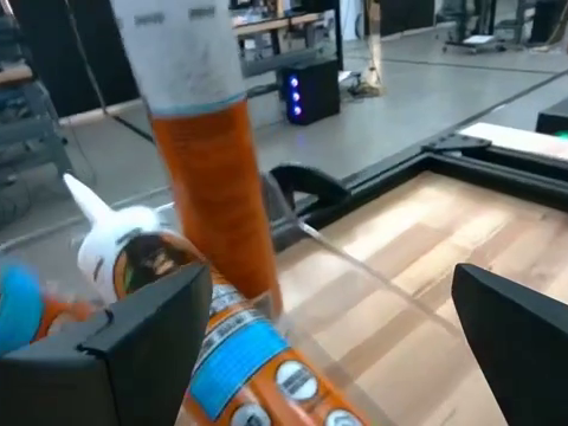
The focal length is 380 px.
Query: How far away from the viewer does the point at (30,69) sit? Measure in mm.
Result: The range from the camera to the point at (30,69) is 2414 mm.
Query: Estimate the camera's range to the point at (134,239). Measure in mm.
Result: The depth of the point at (134,239) is 186 mm.
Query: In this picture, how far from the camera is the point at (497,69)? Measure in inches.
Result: The distance from the camera to the point at (497,69) is 144.9 in.
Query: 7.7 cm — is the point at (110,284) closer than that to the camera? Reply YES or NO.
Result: NO
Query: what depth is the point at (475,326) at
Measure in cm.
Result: The distance between the lens and the point at (475,326) is 9.3 cm.
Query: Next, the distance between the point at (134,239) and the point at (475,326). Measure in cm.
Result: The actual distance between the point at (134,239) and the point at (475,326) is close to 15.2 cm.
